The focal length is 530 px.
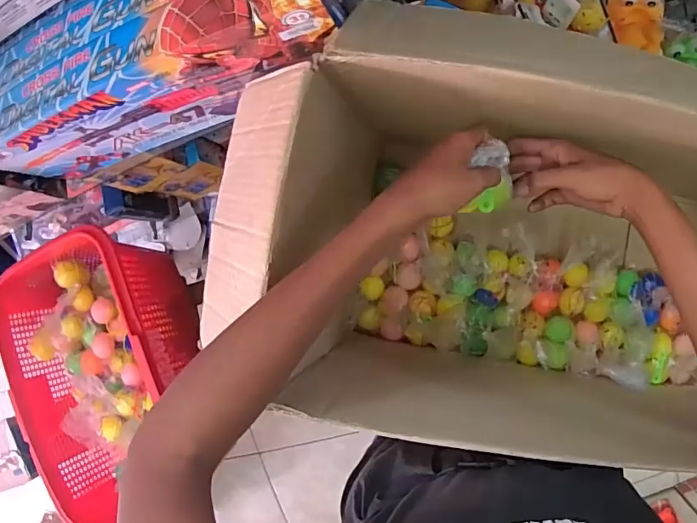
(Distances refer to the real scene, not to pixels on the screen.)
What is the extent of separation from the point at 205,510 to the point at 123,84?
341mm

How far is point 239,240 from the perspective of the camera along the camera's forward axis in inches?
17.16

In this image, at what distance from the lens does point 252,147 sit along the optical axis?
44.8cm

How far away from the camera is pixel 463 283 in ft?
2.24

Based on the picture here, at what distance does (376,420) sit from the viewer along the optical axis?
1.332 feet

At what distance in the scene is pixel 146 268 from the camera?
671mm

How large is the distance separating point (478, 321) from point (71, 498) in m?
0.68

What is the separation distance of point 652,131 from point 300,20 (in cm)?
29.4

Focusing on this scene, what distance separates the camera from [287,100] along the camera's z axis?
15.57 inches

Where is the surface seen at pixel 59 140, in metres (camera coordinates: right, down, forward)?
(-0.311, -0.123, 0.482)

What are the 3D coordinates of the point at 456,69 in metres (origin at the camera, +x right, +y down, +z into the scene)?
(0.075, -0.141, 0.361)

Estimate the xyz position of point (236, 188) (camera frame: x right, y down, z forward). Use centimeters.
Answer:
(-10.1, -6.3, 45.9)

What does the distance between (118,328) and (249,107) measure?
0.42 m

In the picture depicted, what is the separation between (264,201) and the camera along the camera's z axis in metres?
0.40

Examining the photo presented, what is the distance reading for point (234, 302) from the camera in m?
0.44

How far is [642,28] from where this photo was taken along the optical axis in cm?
68.3
